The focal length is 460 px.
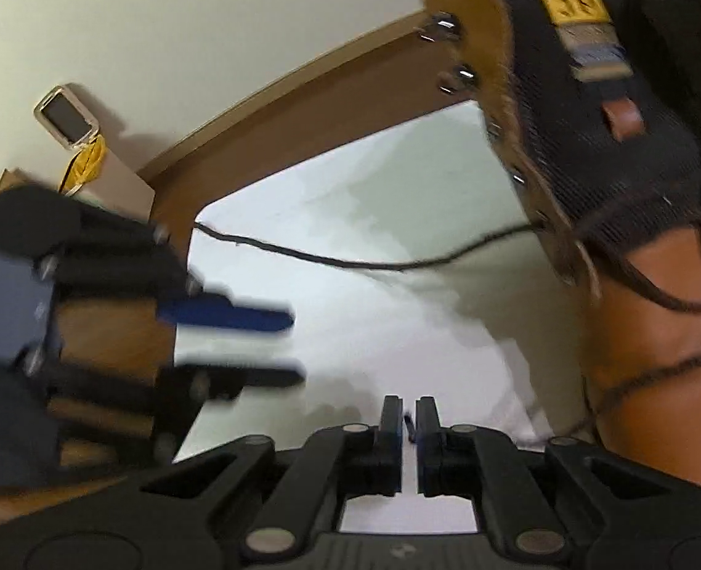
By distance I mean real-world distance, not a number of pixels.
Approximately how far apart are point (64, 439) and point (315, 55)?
1700mm

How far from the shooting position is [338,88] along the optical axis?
1.570m

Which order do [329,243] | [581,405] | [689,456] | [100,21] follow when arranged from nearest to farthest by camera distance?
[689,456], [581,405], [329,243], [100,21]

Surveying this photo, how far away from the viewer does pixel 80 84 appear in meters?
1.443

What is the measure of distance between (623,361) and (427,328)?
0.451 feet

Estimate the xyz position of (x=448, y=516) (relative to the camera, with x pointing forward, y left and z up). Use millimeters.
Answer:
(227, -52, -129)

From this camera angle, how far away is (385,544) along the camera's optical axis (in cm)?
5.6

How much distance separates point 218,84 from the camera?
160.3 centimetres

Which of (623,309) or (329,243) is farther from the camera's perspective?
(329,243)

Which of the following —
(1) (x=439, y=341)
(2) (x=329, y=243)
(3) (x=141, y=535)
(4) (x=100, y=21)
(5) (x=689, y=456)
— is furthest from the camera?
(4) (x=100, y=21)

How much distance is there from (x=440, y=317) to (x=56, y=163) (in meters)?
2.116

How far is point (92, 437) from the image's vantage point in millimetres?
141

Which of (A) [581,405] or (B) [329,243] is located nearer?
(A) [581,405]

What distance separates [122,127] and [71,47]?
44.4cm

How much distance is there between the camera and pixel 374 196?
35.9 centimetres

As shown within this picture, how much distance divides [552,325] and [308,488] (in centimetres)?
22.1

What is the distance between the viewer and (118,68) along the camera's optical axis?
143.6cm

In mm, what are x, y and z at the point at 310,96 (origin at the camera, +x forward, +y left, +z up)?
(1627, 166, 712)

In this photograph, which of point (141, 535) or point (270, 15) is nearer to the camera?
point (141, 535)

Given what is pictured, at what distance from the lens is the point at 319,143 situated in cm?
146.4

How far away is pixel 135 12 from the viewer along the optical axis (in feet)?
4.156

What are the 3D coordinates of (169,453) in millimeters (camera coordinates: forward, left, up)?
(156, 70, -62)

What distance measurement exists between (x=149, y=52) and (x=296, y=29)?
55.3 cm
